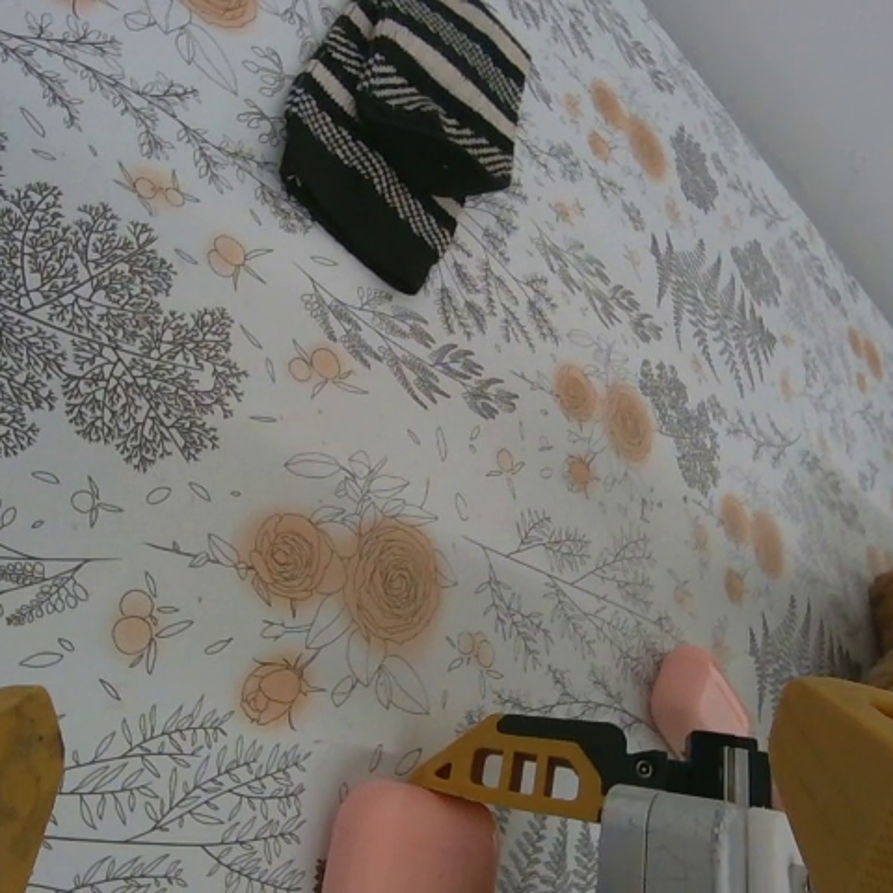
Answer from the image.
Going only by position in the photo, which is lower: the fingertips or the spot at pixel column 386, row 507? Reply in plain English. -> In the photo, the fingertips appear lower than the spot at pixel column 386, row 507.
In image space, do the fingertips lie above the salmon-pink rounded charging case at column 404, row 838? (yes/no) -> Yes.
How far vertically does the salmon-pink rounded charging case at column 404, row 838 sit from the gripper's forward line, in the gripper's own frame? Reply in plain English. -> Approximately 11.6 cm down.
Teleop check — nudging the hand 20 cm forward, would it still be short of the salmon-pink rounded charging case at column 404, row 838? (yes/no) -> no
